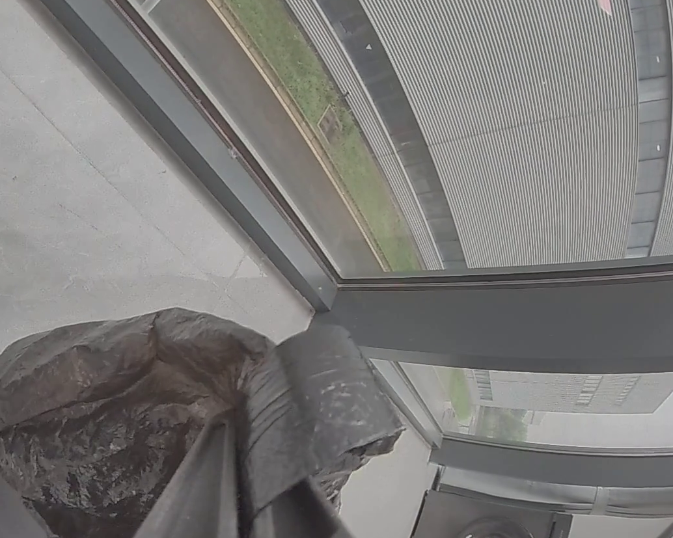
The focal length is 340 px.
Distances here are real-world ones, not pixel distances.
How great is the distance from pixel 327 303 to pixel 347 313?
55mm

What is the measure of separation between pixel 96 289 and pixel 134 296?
0.192ft

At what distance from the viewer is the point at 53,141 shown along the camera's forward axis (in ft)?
0.999

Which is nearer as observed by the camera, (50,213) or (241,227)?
(50,213)

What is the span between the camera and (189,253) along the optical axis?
0.499 metres

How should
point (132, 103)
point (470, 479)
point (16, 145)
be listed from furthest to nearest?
point (470, 479) > point (132, 103) > point (16, 145)

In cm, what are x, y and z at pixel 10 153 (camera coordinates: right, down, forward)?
(-38.2, -13.9, 26.1)

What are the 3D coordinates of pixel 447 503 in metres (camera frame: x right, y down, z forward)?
(0.675, 1.266, 1.677)

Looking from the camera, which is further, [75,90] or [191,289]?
[191,289]

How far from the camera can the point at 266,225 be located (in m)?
0.602

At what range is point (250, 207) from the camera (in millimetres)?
562

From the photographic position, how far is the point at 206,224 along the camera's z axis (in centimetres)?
53.1

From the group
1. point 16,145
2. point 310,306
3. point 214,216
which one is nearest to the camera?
point 16,145

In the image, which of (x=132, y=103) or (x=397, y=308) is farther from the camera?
(x=397, y=308)

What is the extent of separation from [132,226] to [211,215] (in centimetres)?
15.0

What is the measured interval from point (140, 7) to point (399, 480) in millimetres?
1790

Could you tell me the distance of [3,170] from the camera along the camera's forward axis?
257 mm

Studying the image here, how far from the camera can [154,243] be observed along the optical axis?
447 mm

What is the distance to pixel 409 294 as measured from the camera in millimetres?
703

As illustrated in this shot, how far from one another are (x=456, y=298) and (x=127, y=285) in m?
0.574

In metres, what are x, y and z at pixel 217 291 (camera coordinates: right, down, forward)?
(-0.202, 0.040, 0.553)

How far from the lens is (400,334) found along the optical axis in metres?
0.665

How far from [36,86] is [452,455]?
2.207m
